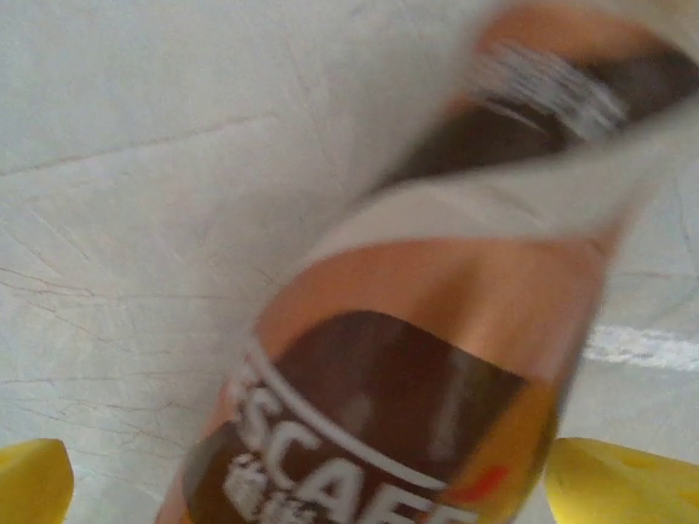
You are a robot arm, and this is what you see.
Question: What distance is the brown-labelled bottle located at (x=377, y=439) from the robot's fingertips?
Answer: It measures 1.2 in.

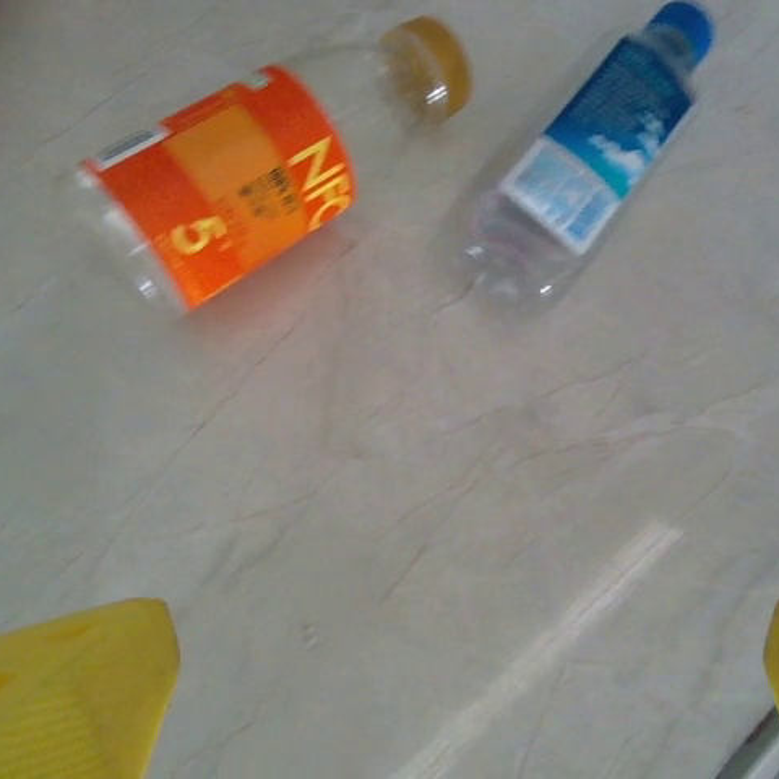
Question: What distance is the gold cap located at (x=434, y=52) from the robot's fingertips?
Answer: It measures 9.1 in.

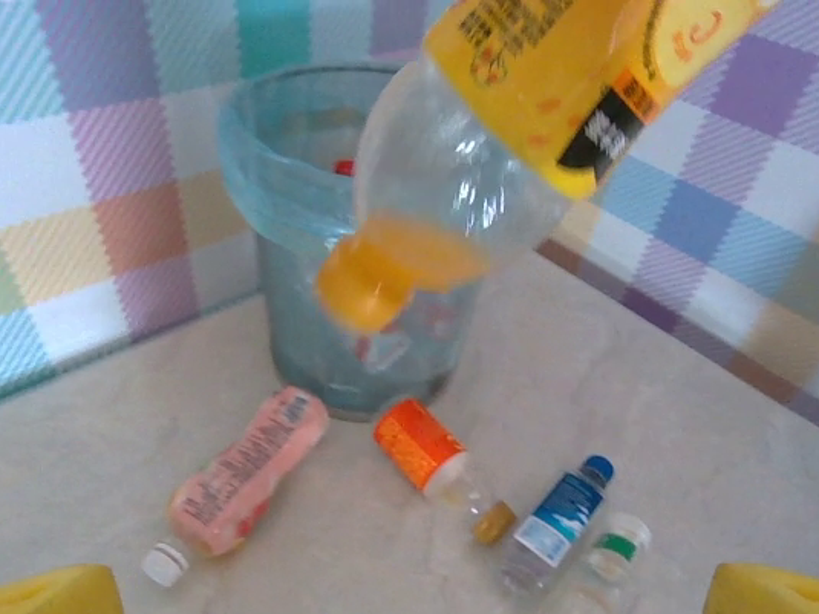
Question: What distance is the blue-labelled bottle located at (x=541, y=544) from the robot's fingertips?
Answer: It measures 17.0 in.

